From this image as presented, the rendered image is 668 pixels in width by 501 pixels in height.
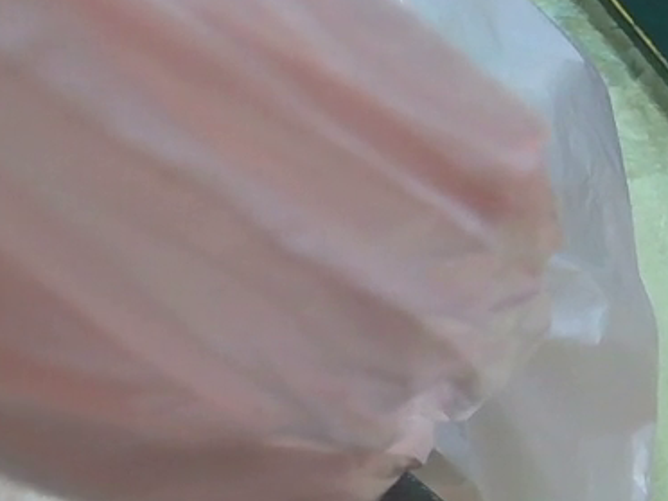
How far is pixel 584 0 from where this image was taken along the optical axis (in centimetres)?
33.2

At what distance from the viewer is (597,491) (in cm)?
23.4

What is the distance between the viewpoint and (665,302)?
276 millimetres

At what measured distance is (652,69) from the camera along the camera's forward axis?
314 mm

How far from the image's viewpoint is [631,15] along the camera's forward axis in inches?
12.26
